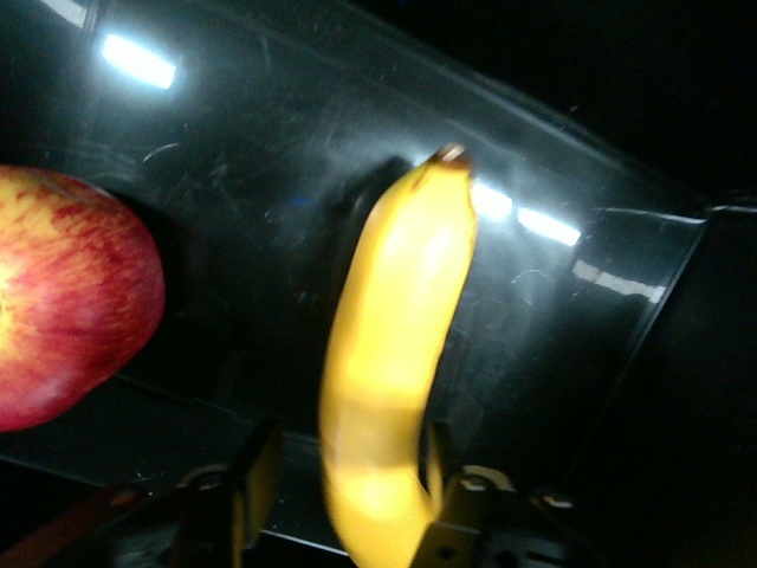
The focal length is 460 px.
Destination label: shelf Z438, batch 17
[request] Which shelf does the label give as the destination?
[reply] The label gives shelf Z438 as the destination.
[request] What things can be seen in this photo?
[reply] A red and yellow apple, a yellow banana, a shiny black surface and parts of a dark gripper are in view.
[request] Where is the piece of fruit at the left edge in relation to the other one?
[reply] The apple is to the left of the banana, and both are on a shiny black surface.
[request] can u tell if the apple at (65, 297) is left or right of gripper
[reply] left
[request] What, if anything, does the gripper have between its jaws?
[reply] The lower end of the banana is between the gripper's jaws, though it's not clear whether they have closed firmly on it.
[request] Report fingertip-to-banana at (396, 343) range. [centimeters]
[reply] 5.2 centimeters
